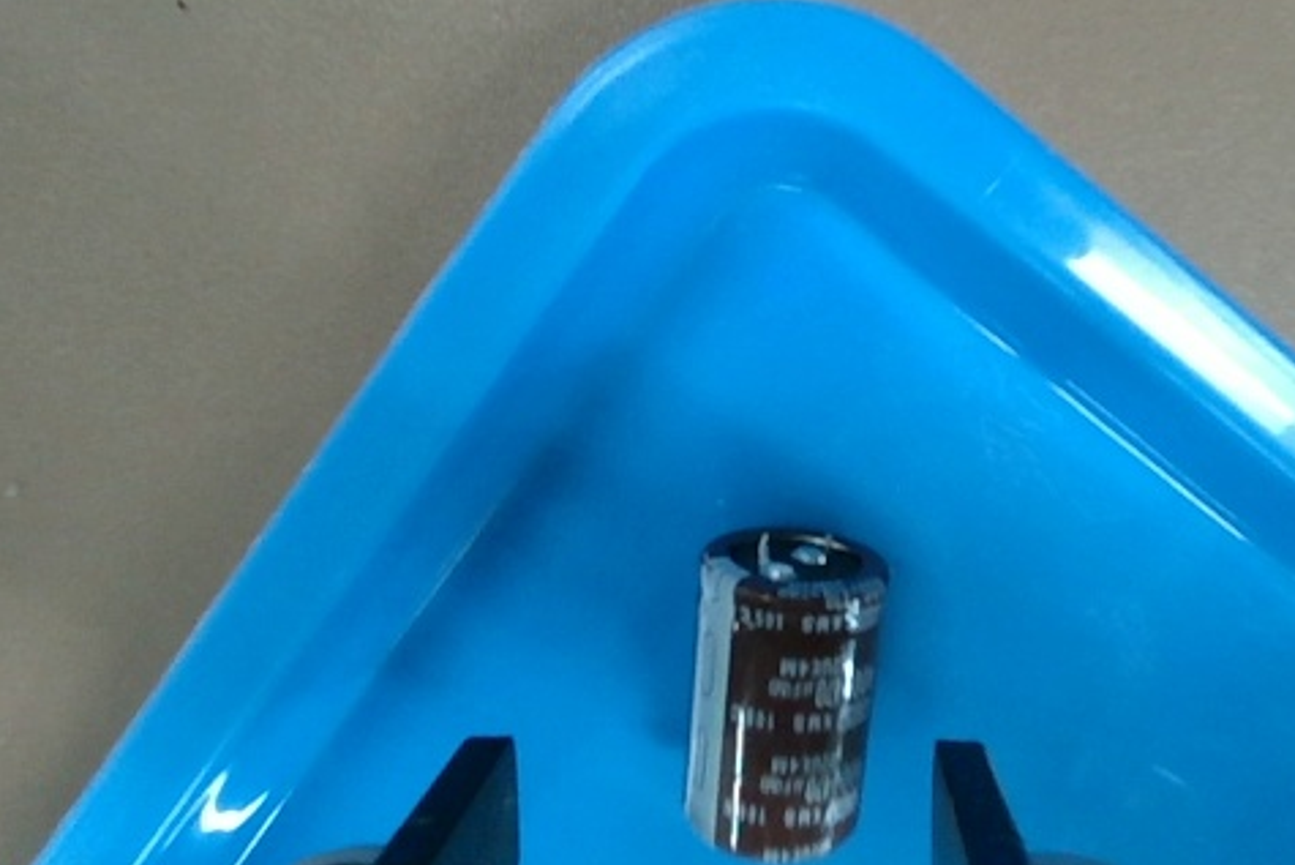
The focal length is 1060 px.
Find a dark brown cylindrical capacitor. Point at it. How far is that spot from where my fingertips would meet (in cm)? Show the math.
Where the fingertips would meet: at (722, 823), depth ≈ 16.4 cm
Dark brown cylindrical capacitor: at (789, 596), depth ≈ 15.5 cm
Forward = object depth - fingertip depth = 15.5 - 16.4 = -0.9 cm
Right of the fingertips ≈ 1.0 cm
Down from the fingertips ≈ -3.7 cm
Total distance = sqrt(forward^2 + right^2 + down^2) = sqrt((-0.9)^2 + 1.0^2 + (-3.7)^2) = 3.9 cm
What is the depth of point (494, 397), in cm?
15.1
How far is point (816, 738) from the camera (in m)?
0.161
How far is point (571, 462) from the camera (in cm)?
17.9
